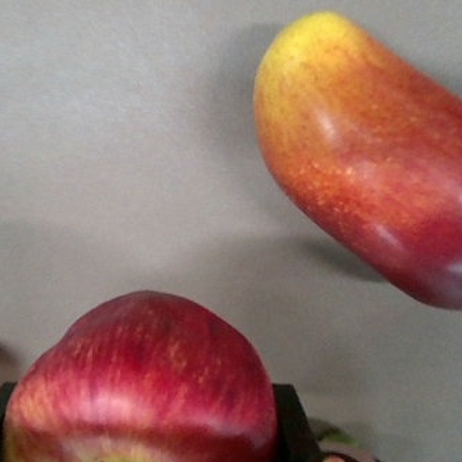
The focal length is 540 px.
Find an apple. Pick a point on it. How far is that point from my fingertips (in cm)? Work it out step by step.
Where the fingertips would meet: at (146, 423), depth ≈ 16.4 cm
Apple: at (140, 423), depth ≈ 11.3 cm
Forward = object depth - fingertip depth = 11.3 - 16.4 = -5.1 cm
Right of the fingertips ≈ 0.2 cm
Down from the fingertips ≈ -1.9 cm
Total distance = √(forward² + right² + down²) = √((-5.1)² + 0.2² + (-1.9)²) = 5.4 cm
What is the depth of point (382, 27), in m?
0.212
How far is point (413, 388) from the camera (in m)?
0.242
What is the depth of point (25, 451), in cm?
12.0
